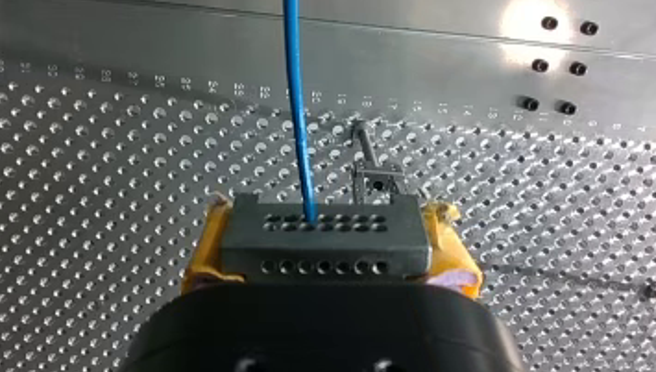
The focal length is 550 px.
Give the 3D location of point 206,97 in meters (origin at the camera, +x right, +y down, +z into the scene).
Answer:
(-0.099, -0.072, 0.453)

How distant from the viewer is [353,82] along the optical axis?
0.449 m

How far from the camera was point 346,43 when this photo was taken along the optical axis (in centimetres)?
43.8

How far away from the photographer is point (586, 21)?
0.431m

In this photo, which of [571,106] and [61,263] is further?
[61,263]

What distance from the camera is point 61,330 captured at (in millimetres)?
530

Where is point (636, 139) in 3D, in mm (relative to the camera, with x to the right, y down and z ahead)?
(255, -38, 463)

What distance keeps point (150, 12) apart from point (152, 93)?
0.062 m

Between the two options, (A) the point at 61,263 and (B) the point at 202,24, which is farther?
(A) the point at 61,263

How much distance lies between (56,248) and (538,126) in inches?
16.99

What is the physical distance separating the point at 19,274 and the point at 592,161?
20.31 inches

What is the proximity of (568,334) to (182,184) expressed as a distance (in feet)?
1.268

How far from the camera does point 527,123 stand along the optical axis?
0.459m

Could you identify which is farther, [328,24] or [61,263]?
[61,263]

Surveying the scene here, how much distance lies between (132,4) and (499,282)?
39.1 cm

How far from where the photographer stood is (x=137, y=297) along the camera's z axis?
517 mm

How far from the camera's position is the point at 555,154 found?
46.9 cm

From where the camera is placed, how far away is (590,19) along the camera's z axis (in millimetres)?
430

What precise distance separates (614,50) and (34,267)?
0.527 metres

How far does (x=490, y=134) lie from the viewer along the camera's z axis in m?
0.463

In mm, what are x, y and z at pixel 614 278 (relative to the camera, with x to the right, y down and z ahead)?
(261, 84, 508)
